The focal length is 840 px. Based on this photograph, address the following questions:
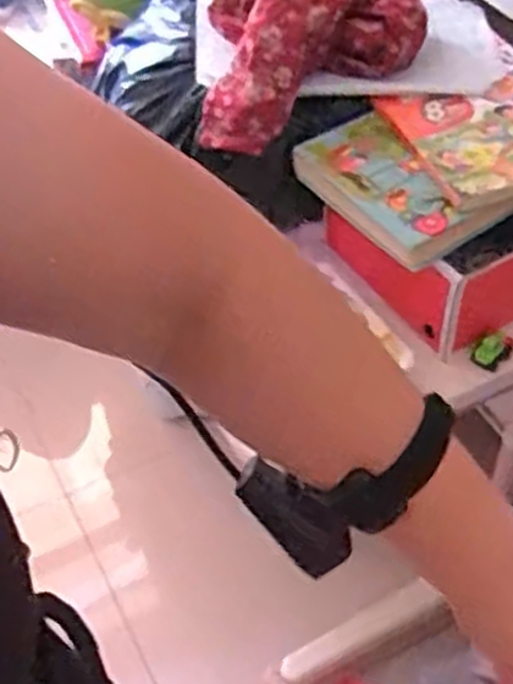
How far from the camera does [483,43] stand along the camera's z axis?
856 millimetres

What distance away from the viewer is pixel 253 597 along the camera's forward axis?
128.3 cm

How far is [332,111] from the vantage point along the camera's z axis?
2.715 feet

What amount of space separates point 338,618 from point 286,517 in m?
0.873

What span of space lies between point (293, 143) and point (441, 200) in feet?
0.500

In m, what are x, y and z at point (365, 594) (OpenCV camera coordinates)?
(0.168, 0.388, 1.243)

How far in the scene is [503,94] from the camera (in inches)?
31.33

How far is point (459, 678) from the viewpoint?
3.680ft

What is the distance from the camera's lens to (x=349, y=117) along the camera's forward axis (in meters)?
0.825

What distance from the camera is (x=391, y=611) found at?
121.6 cm

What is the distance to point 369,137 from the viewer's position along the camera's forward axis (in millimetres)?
811

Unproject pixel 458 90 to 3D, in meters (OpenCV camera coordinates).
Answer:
(0.198, -0.241, 0.817)

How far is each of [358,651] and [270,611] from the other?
0.499ft

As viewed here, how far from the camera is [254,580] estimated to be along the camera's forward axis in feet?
4.245

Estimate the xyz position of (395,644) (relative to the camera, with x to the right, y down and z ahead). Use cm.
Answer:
(20.6, 45.1, 119.2)
